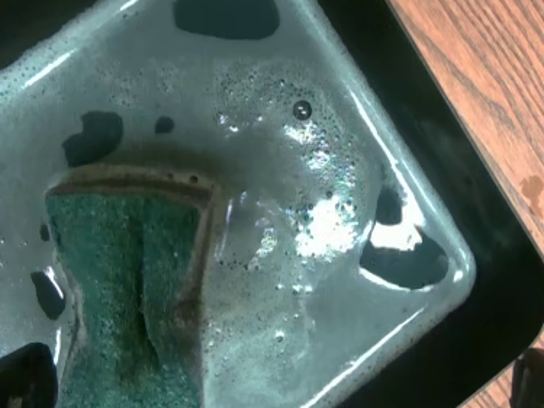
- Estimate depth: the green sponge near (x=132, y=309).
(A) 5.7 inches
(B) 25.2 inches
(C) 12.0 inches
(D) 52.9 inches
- (A)
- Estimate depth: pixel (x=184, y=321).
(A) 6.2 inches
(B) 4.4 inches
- (A)
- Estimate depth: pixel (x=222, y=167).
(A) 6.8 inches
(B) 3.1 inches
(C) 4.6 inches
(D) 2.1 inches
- (A)
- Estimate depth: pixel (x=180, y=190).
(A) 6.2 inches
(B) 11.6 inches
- (A)
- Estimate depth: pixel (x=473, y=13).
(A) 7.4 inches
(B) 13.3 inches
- (A)
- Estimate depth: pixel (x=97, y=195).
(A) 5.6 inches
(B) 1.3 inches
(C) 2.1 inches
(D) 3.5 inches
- (A)
